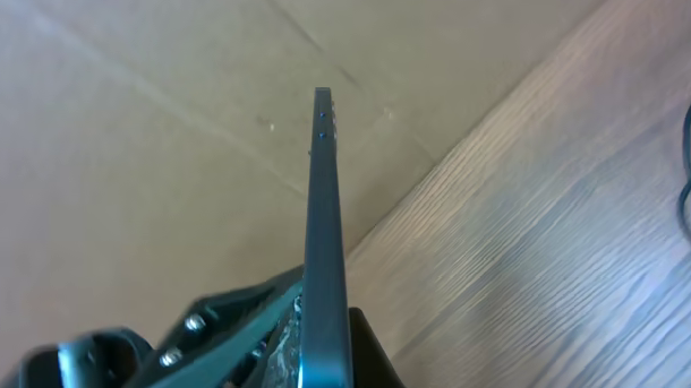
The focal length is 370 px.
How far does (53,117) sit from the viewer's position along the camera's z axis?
31.1 centimetres

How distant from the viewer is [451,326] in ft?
1.35

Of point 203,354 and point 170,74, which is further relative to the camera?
point 170,74

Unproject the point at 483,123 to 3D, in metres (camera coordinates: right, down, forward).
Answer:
(0.184, -0.094, 0.496)

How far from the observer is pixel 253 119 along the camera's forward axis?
0.38 metres

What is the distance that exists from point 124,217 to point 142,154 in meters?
0.08

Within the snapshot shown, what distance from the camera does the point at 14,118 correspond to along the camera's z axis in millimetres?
301

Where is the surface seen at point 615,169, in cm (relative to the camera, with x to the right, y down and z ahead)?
(26.8, -2.5, 36.9)

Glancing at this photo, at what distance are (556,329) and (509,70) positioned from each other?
31.2cm

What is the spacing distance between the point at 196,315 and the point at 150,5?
26.4 centimetres

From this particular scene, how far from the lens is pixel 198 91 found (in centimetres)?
34.5

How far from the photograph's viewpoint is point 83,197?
1.180 feet

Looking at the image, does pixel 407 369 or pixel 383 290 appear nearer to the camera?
pixel 407 369

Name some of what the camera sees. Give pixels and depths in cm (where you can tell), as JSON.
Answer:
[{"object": "cardboard wall", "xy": [146, 112], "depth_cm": 33.9}, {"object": "phone", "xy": [324, 214]}]

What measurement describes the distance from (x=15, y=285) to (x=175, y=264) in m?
0.16

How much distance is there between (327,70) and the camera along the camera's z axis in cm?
38.3

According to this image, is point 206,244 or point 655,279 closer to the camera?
point 655,279

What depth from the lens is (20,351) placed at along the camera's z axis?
433 millimetres
